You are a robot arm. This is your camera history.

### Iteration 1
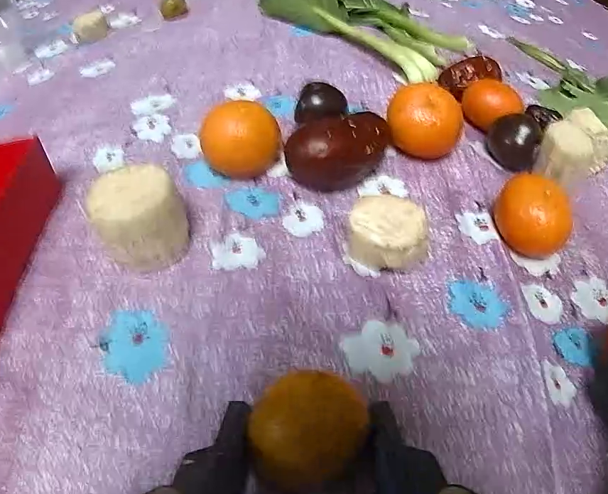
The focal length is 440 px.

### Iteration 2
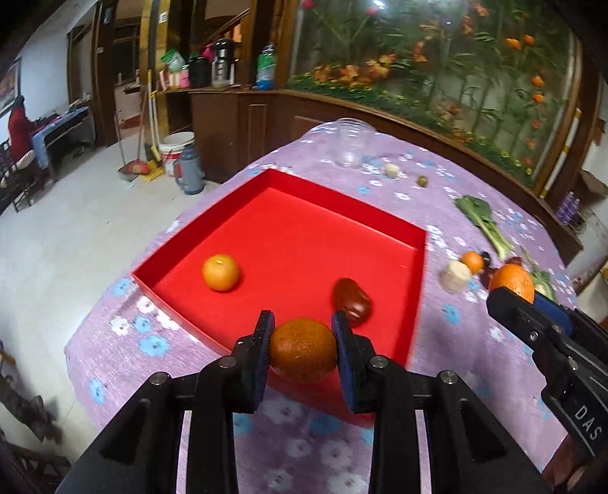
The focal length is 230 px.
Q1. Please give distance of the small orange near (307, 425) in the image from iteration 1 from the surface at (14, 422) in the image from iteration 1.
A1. Approximately 10.5 centimeters.

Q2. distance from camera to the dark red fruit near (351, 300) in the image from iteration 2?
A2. Approximately 18.9 centimeters.

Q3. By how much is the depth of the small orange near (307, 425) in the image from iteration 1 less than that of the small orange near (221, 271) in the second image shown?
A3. 9.4 centimeters.

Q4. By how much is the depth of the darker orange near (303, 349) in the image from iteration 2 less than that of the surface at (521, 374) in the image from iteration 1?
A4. 3.7 centimeters.

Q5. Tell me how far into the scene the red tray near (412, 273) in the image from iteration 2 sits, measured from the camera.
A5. Approximately 24.9 centimeters.

